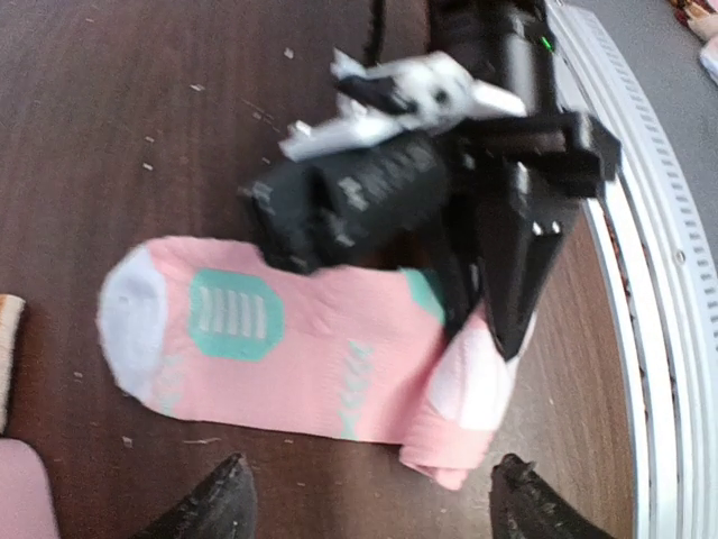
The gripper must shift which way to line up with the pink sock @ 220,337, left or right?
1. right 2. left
2. left
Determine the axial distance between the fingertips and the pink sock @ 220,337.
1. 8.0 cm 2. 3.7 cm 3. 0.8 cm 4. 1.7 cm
1. 8.0 cm
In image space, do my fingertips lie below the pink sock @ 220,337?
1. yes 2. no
1. yes
